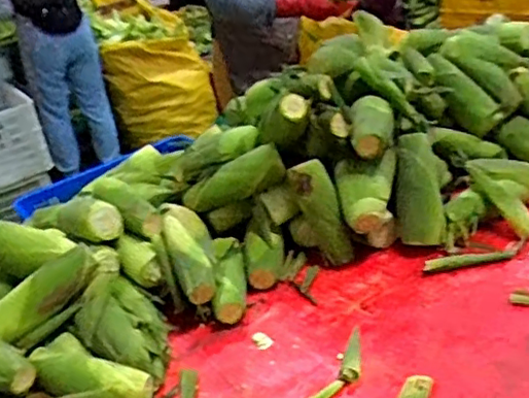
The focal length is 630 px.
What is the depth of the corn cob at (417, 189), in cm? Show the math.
Endpoints: (420, 132), (421, 246)
Actual size ~ 19.3 cm
Size in pixels = sqrt((421 - 420)**2 + (246 - 132)**2) = 114 px
Distance from the camera = focal length * actual size / size in pixels = 630 * 19.3 / 114 = 106.7 cm
